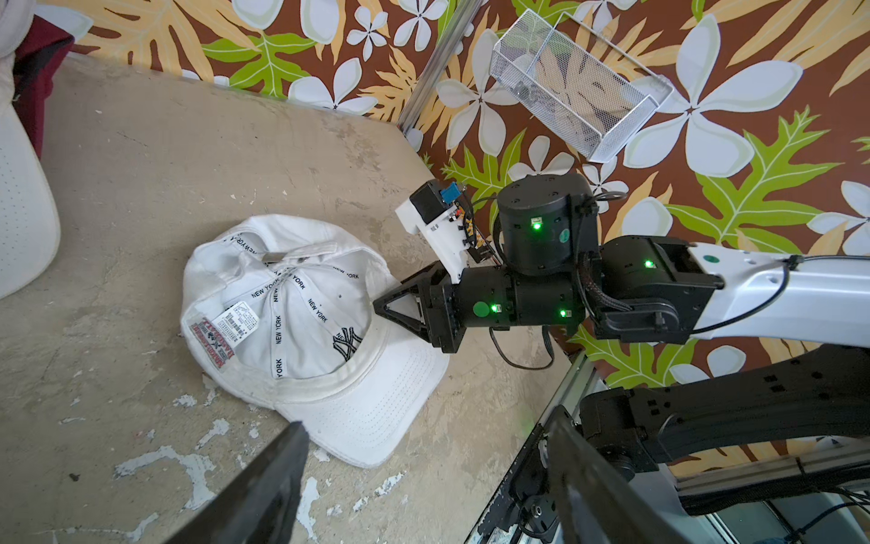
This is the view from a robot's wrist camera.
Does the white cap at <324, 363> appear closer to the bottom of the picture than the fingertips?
no
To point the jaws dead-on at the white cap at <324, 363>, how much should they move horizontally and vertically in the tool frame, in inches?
left 4.6, down 6.0
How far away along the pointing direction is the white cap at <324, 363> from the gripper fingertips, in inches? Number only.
7.6
